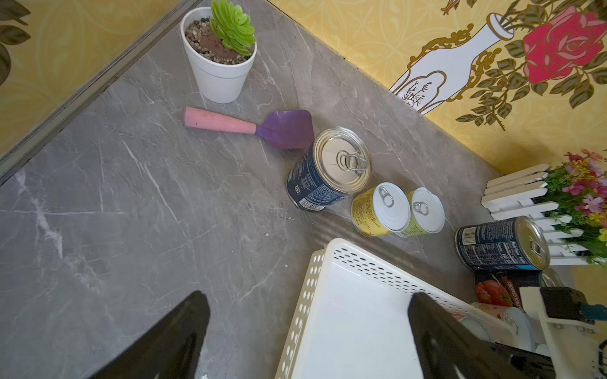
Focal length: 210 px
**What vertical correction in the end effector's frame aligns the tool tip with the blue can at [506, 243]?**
6.5 in down

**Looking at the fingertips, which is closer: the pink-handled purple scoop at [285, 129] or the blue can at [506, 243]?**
The pink-handled purple scoop

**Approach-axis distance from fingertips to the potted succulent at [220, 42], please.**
About 10.4 in

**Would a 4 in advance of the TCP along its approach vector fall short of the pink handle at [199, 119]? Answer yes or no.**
Yes

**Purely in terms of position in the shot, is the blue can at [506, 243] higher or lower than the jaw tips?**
Higher

